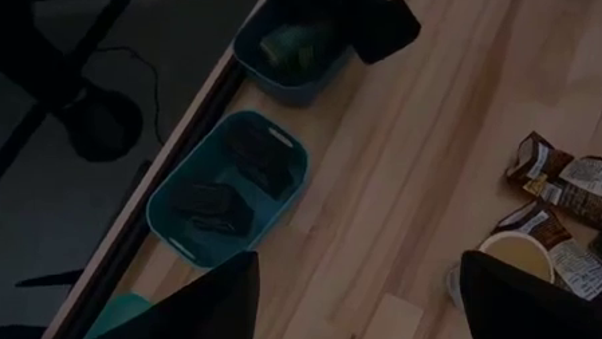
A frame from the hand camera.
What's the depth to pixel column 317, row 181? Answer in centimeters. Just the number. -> 47.4
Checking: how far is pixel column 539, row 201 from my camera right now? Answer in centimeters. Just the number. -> 40.7
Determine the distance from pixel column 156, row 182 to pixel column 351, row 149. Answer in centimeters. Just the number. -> 21.7
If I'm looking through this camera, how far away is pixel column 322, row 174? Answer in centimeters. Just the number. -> 47.7
